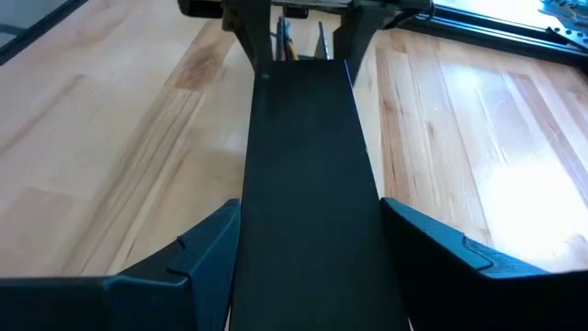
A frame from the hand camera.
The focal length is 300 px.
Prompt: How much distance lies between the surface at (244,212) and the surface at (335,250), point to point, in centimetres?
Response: It's about 3.1 cm.

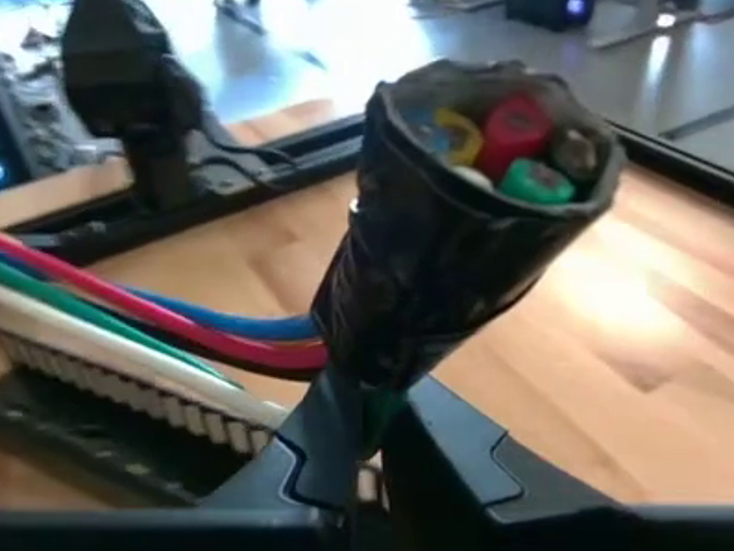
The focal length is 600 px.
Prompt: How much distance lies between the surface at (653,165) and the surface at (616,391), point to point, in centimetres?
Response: It's about 25.1 cm.

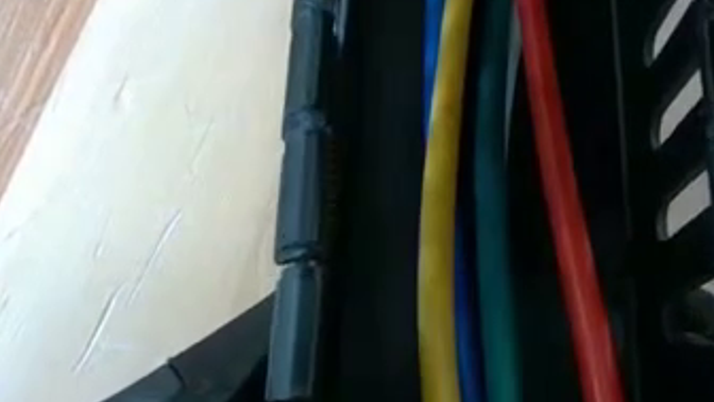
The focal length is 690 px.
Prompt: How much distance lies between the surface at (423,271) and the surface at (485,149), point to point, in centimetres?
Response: It's about 2.0 cm.

